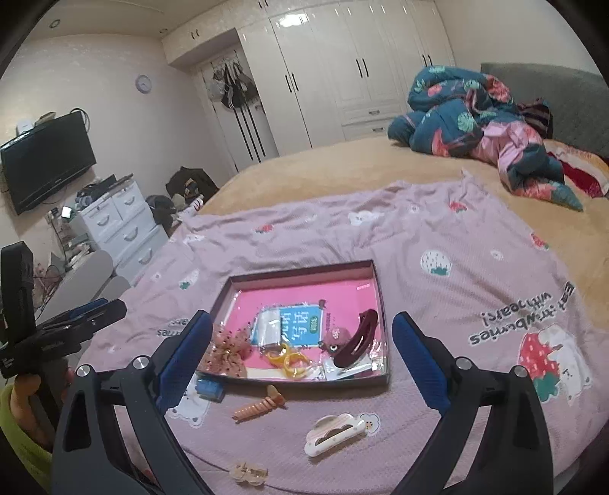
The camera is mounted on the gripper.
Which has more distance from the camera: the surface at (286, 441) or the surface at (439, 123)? the surface at (439, 123)
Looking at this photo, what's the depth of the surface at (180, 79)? approx. 2180 mm
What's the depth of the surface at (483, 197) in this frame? approx. 505 mm
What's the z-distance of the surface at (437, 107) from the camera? approx. 875 mm
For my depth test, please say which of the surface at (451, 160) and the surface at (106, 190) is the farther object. the surface at (106, 190)
